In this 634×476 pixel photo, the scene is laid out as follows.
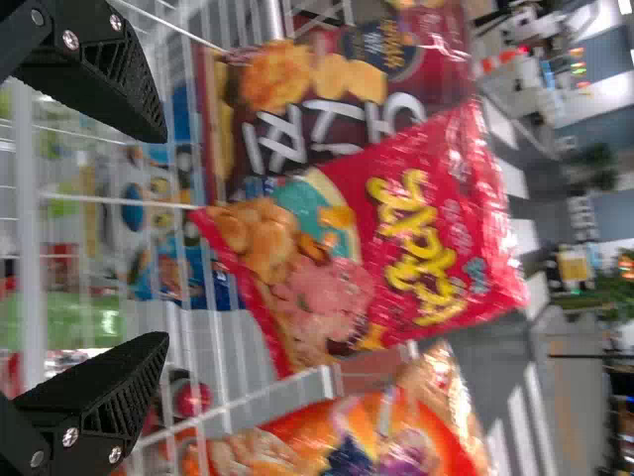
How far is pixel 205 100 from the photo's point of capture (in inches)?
14.04

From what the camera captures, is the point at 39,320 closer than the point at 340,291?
Yes

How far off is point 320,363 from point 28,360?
0.208 m

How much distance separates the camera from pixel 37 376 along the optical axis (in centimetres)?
21.6

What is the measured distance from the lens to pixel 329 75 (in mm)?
318

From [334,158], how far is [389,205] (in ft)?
0.199

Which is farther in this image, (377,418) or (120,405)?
(377,418)

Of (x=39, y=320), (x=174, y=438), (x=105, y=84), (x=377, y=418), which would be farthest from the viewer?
(x=174, y=438)

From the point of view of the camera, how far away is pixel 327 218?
11.96 inches

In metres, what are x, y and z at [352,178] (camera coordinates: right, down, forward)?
(0.024, -0.044, 0.301)

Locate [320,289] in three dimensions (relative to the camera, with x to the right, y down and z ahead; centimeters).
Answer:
(-0.1, 4.2, 31.1)

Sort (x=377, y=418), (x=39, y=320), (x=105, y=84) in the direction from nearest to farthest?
(x=105, y=84), (x=39, y=320), (x=377, y=418)

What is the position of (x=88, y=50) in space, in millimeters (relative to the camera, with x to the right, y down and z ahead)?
(-65, -52, 108)

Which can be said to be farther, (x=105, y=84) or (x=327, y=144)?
(x=327, y=144)

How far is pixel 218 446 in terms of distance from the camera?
287 millimetres

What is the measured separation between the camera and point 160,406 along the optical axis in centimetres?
43.4

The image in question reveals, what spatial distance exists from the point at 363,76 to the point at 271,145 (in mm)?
92

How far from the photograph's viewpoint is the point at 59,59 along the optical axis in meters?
0.100

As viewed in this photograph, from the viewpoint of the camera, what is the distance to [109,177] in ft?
1.506

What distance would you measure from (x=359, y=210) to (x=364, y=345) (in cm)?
11.4

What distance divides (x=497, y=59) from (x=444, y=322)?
4.223 m

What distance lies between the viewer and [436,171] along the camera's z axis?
0.951 feet

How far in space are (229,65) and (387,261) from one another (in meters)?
0.217
